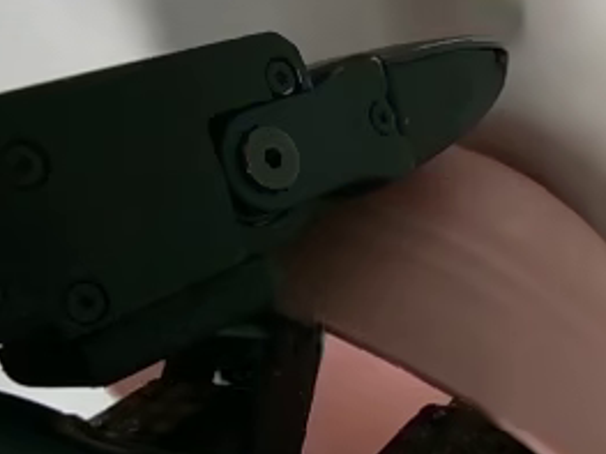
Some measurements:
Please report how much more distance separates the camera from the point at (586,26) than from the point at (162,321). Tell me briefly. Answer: About 0.044 m further away.
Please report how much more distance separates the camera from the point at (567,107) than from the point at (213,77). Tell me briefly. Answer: About 0.053 m further away.
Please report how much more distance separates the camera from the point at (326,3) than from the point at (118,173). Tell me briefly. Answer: About 0.074 m further away.
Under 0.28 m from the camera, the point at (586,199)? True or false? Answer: True
